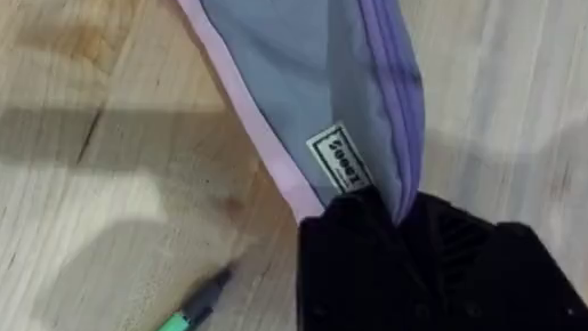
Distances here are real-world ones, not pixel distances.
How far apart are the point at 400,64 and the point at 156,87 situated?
0.132m

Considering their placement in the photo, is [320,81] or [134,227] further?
[134,227]

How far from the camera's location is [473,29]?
313mm

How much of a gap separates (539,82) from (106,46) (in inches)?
12.46

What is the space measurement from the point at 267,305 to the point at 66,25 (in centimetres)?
18.7

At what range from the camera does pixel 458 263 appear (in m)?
0.148

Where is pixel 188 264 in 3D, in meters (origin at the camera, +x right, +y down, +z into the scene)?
(-0.058, 0.054, 0.228)

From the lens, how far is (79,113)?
21.3cm

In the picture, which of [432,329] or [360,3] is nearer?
[432,329]

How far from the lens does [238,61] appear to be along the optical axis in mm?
202

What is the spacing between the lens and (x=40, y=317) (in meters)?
0.201

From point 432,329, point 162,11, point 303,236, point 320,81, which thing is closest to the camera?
point 432,329

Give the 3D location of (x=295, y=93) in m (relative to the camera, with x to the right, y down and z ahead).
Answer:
(0.001, -0.034, 0.198)

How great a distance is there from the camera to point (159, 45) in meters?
0.230

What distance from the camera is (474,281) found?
0.442ft

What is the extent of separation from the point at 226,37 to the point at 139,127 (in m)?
0.069

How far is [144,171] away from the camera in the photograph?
0.222 meters

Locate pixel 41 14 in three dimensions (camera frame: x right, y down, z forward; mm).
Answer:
(-128, -77, 210)

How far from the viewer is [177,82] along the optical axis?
23.2 centimetres

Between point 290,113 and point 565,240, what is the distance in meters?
0.269

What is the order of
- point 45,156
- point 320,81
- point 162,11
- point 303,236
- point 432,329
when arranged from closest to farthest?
point 432,329 < point 303,236 < point 320,81 < point 45,156 < point 162,11

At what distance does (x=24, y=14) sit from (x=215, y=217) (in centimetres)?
14.2
